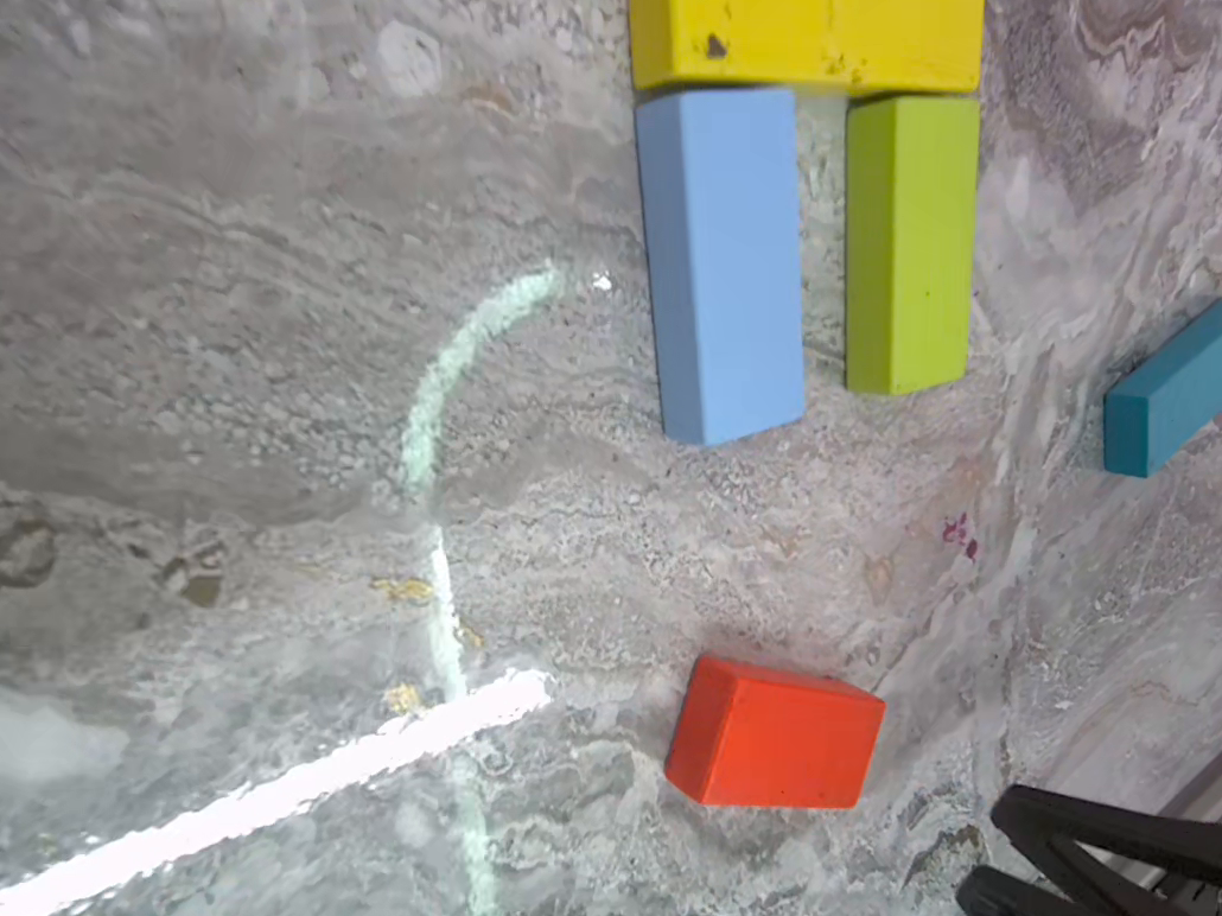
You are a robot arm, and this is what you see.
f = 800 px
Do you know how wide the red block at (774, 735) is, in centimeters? 3.2
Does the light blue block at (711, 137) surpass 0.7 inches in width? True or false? true
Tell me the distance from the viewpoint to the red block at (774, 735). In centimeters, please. 19.2
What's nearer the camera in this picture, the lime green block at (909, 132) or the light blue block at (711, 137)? light blue block
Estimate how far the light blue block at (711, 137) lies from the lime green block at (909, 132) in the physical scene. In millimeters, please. 57
